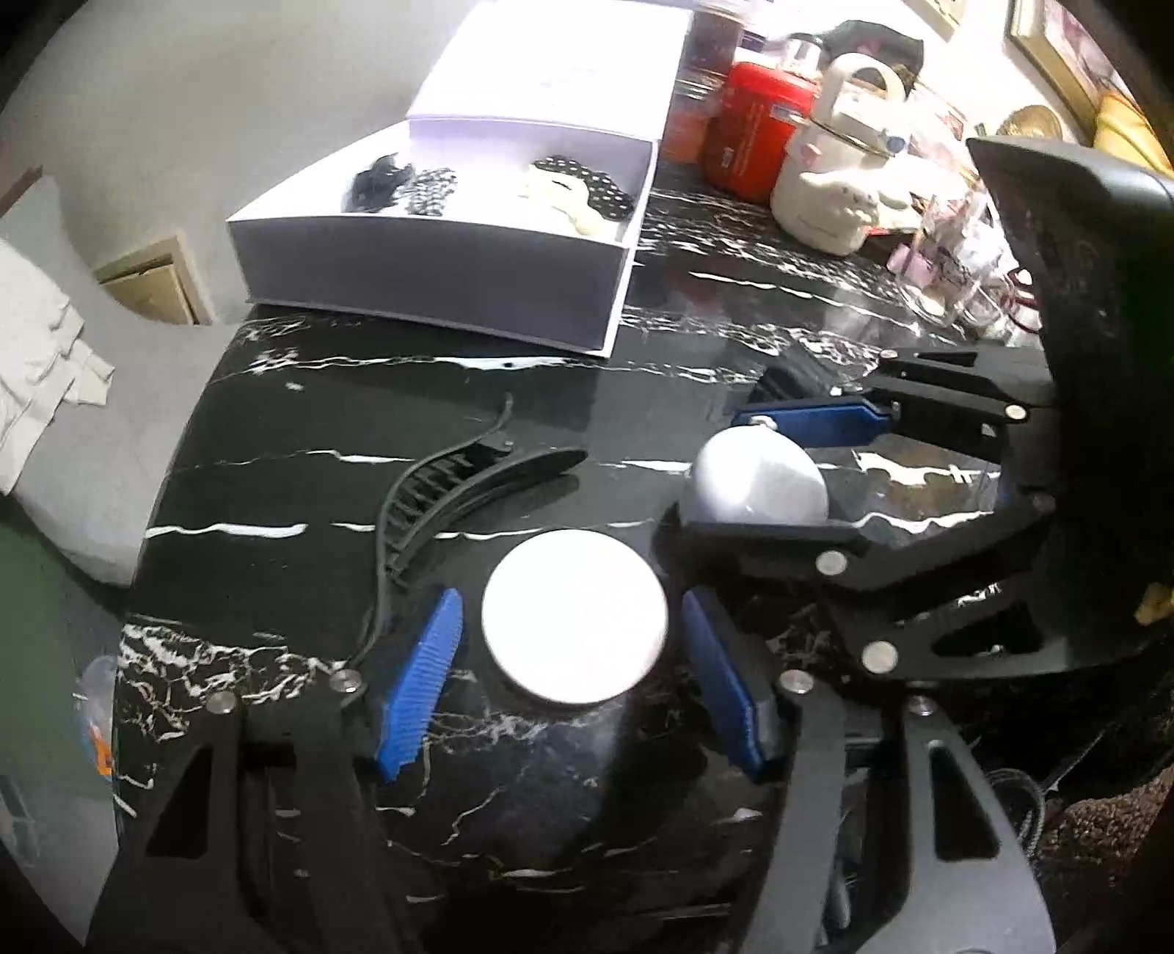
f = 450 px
Question: which direction in depth does the white puck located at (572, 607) travel to get to the white box located at (507, 266): farther from the camera or closer to it?
Answer: Farther.

Question: Ignoring horizontal offset, is the white box located at (507, 266) down or up from the white puck in the frame?
Answer: Up.

Question: Is the white puck wider than what fits between fingers that open to 0.062 m? True or false?
Answer: False.

